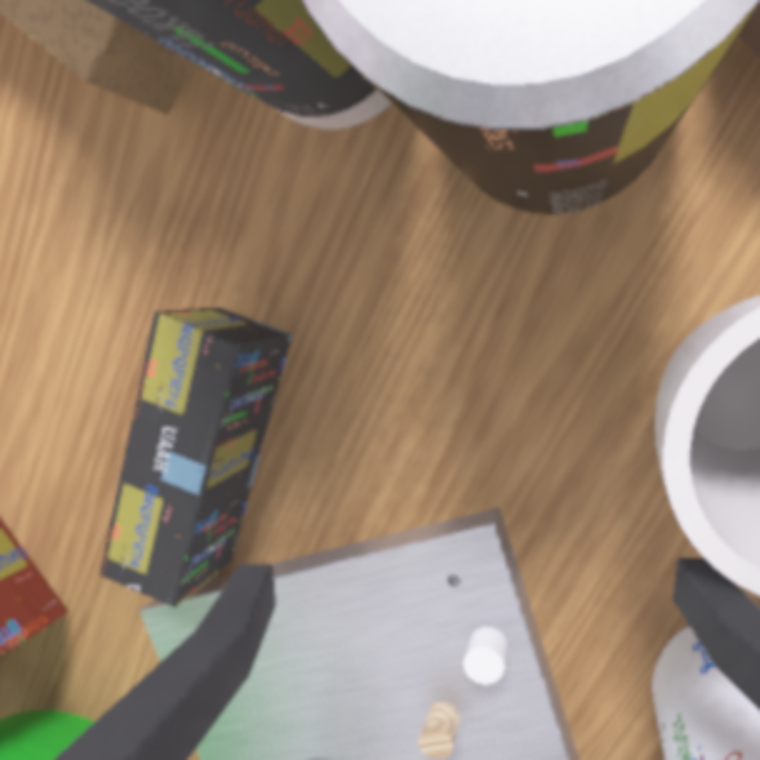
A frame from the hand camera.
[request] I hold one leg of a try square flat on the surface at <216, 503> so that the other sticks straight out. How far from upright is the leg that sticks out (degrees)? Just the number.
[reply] 90
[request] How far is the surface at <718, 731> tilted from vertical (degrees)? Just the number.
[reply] 0
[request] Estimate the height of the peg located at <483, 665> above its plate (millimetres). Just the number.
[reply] 12
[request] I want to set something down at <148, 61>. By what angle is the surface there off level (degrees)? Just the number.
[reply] 90
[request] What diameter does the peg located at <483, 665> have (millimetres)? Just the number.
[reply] 12
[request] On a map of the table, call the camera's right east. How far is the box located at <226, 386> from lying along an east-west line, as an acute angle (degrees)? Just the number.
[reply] 72
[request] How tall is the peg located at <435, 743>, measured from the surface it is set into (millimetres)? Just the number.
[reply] 14
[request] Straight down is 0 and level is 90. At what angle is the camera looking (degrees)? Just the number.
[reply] 18
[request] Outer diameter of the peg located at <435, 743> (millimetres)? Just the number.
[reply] 11
